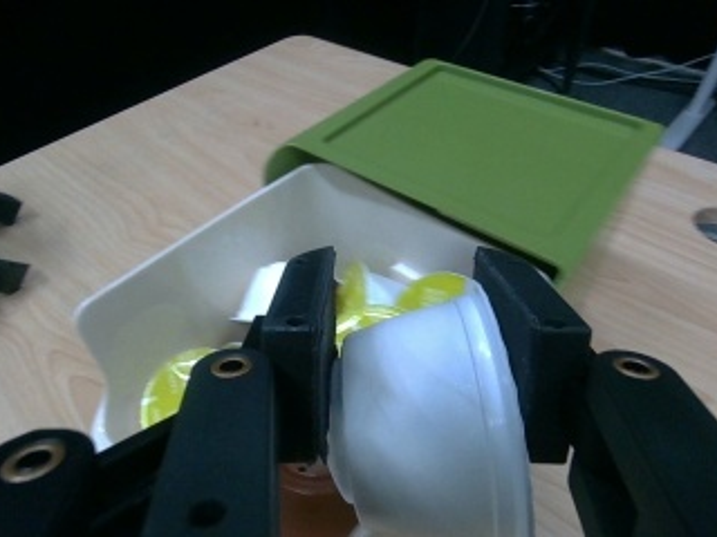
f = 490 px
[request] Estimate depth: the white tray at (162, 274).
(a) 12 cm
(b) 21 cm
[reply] (b)
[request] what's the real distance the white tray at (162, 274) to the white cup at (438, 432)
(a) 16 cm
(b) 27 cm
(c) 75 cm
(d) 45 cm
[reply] (a)
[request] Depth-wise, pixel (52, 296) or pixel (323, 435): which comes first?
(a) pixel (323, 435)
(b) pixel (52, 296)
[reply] (a)
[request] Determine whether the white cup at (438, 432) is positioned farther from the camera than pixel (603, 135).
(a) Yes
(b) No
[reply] (b)
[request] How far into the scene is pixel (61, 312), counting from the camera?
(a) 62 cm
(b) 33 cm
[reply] (b)
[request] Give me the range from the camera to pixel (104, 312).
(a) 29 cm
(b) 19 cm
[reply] (b)
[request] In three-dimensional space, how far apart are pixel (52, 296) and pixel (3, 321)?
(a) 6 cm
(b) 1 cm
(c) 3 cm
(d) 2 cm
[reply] (c)
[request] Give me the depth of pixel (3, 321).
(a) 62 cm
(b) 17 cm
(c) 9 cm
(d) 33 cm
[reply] (d)
